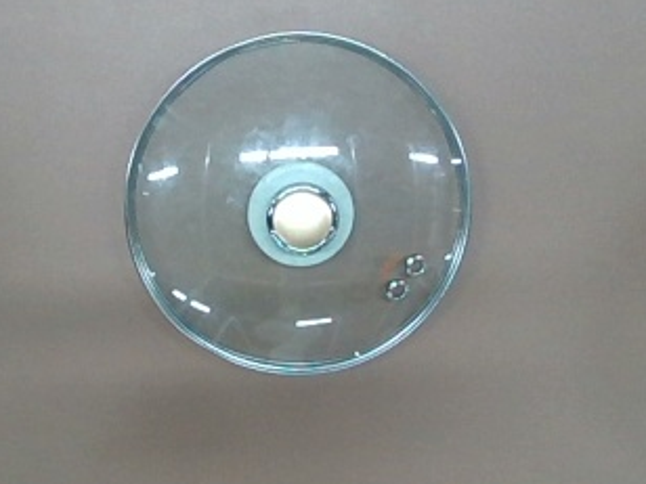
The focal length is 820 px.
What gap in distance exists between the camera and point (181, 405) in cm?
58.4

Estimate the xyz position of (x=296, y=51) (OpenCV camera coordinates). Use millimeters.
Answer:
(-18, -129, 548)

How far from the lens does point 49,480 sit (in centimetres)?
58.7

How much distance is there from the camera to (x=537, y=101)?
22.33 inches

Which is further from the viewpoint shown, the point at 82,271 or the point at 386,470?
the point at 386,470

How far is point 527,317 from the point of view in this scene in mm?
592

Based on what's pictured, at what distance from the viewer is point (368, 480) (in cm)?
60.4

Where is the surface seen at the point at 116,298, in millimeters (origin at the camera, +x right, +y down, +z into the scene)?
(-147, 40, 568)

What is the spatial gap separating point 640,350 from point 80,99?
0.433 metres

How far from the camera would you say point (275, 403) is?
590 mm

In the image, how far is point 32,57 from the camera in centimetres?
53.7

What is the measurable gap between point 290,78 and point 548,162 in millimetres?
187

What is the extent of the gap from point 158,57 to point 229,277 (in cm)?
16.0

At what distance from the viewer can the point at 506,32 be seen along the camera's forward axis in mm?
558

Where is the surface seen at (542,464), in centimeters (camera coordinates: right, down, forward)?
(15.8, 16.2, 61.1)

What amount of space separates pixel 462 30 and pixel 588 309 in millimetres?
215

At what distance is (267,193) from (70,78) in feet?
0.515

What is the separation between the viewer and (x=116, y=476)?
59.0cm

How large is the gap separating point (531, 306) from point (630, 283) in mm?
71

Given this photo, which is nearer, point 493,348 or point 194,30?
point 194,30
